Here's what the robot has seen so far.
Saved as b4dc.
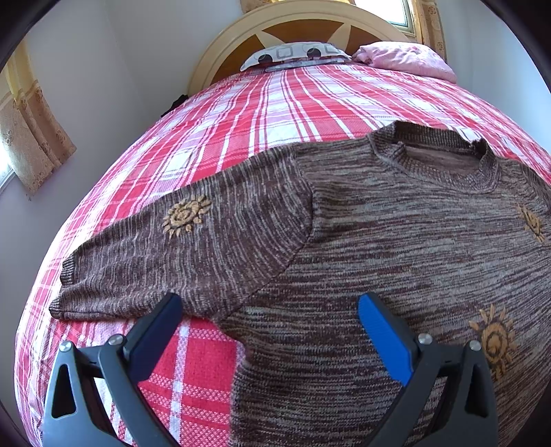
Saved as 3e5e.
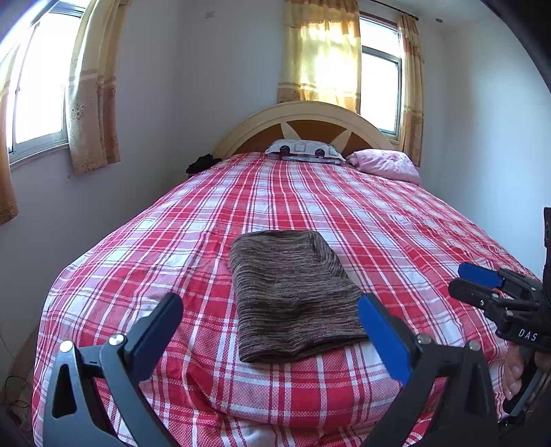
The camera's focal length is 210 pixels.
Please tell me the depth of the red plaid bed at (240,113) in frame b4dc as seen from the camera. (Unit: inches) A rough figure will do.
15 inches
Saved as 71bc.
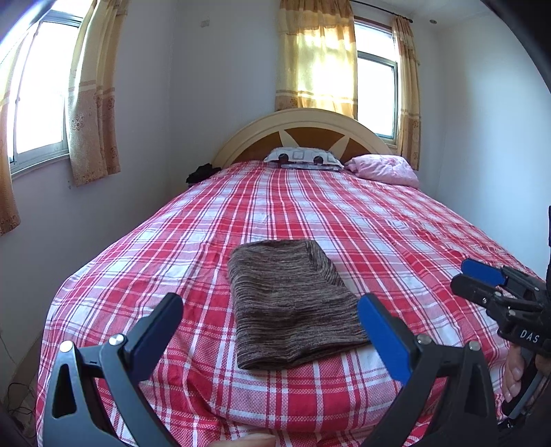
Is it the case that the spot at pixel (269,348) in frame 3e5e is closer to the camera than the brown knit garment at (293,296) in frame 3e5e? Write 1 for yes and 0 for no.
1
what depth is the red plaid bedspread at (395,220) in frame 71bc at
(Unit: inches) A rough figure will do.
27 inches
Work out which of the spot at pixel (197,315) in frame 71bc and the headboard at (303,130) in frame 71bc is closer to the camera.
the spot at pixel (197,315) in frame 71bc
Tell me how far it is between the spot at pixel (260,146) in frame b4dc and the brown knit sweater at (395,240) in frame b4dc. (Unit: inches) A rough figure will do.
8 inches
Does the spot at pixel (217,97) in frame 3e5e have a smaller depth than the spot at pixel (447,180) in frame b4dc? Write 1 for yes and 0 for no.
0
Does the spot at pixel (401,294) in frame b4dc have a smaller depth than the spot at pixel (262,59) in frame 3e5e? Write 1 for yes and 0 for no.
1
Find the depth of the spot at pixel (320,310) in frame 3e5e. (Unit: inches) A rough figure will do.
11 inches
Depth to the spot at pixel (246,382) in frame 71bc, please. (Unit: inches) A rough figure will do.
8 inches
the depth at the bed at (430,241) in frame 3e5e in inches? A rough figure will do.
20 inches
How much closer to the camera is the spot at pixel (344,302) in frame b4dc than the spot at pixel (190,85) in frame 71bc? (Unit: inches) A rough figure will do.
59 inches
